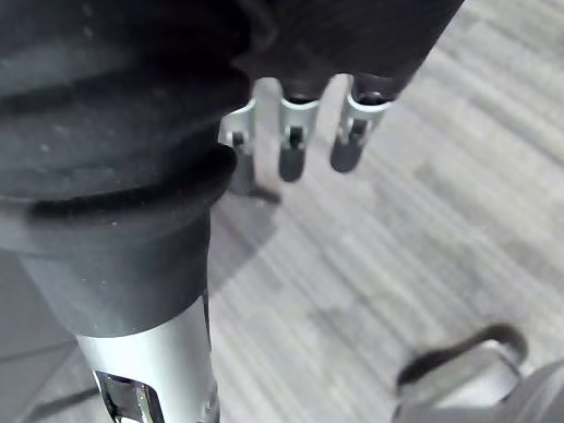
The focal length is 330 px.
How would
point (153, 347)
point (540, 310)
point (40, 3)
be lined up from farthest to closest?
point (540, 310) > point (153, 347) > point (40, 3)

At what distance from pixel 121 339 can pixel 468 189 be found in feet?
1.903

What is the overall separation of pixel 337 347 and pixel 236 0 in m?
0.609

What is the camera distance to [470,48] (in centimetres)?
56.3

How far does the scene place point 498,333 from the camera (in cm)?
50.1

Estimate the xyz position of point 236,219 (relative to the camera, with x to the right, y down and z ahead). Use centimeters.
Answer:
(-9.8, 1.8, 70.3)

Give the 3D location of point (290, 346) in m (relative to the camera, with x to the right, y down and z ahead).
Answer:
(0.017, 0.255, 0.619)

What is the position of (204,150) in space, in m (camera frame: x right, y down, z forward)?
(-0.014, -0.011, 0.060)

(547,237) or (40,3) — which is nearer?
(40,3)

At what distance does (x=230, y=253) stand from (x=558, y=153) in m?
0.572

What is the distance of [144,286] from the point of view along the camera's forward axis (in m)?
0.059

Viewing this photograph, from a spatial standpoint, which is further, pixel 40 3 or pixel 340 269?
pixel 340 269

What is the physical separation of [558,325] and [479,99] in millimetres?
353

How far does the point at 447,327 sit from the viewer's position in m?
0.526

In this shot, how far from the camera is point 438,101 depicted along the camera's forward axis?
572 millimetres

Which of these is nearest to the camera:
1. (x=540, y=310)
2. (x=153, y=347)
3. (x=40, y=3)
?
(x=40, y=3)

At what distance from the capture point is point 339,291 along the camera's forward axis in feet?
1.943

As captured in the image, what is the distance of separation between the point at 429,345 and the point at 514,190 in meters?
0.270

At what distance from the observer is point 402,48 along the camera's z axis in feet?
0.243

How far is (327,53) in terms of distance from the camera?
0.073 meters

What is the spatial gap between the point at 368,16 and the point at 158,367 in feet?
0.263

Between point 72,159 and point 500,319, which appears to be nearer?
point 72,159

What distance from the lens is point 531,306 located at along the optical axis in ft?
1.618
